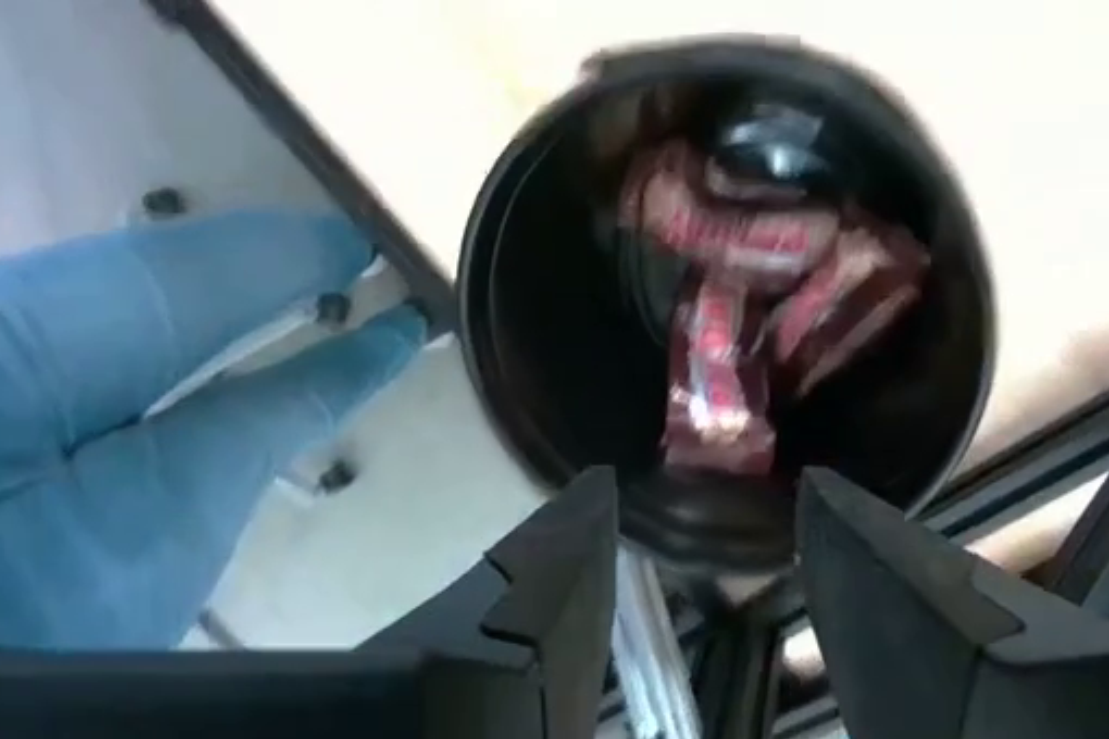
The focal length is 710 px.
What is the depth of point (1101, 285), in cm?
26.6
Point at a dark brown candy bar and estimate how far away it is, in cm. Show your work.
Position in the image: (720, 437)
Edge pixels: (717, 468), (729, 286)
Size in the image = √((729 - 717)² + (468 - 286)²) = 182 px
True size ≈ 6.9 cm
Distance = focal length · true size / size in the image = 710 · 6.9 / 182 = 26.9 cm
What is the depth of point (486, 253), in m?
0.206
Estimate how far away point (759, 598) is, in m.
0.330
